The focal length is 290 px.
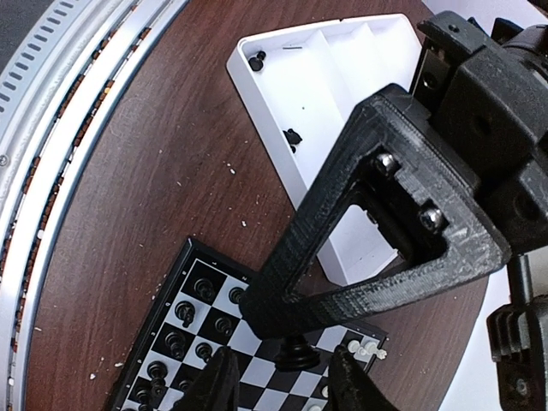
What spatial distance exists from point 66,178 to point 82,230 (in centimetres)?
4.8

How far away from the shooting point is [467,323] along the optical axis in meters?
0.462

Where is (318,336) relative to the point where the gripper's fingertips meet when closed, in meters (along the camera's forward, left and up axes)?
(0.199, -0.042, -0.090)

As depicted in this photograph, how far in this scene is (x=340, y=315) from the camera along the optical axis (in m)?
0.077

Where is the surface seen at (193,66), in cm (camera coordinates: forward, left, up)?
(25.3, 8.2, 13.3)

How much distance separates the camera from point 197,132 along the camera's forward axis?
25.6cm

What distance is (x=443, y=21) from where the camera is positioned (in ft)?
0.197

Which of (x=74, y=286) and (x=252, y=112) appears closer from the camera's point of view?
(x=74, y=286)

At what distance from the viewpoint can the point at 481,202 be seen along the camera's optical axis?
67 mm

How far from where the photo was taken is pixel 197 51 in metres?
0.254

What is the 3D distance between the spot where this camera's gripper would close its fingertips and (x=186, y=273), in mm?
164

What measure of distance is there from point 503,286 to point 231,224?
23.05 inches

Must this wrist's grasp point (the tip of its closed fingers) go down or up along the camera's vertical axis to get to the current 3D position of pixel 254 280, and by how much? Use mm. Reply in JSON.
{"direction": "up", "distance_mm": 31}

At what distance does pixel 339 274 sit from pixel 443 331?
0.312 m

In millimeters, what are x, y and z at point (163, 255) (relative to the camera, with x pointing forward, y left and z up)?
(242, 102, -46)

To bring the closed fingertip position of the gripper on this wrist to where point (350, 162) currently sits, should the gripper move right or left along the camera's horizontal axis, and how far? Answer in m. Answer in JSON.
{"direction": "right", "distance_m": 0.019}

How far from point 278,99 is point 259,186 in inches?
3.61

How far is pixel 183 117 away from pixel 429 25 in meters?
0.230

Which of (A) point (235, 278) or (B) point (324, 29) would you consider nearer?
(A) point (235, 278)

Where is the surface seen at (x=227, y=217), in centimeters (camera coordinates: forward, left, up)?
(26.8, 4.8, -1.3)

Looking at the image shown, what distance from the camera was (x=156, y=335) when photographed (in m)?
0.221

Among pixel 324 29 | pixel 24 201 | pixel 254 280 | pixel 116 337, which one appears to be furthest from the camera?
pixel 324 29

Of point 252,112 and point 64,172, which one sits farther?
point 252,112

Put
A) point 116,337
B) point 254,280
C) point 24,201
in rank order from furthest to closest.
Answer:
1. point 116,337
2. point 24,201
3. point 254,280

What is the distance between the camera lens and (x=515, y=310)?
0.076 metres

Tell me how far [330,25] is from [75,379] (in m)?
0.450

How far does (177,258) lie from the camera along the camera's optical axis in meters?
0.235
